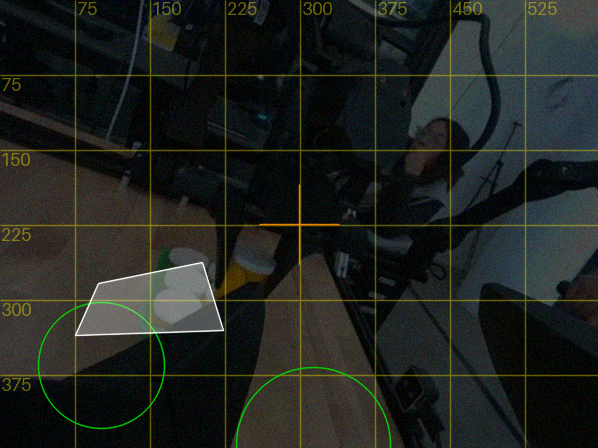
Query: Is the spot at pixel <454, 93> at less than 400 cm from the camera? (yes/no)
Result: yes
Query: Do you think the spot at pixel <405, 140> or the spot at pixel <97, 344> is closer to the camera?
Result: spot at pixel <405, 140>
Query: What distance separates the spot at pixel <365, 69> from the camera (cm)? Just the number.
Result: 29.6
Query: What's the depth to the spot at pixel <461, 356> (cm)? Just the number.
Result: 255.0
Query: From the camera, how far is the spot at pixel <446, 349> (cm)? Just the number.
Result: 255.3
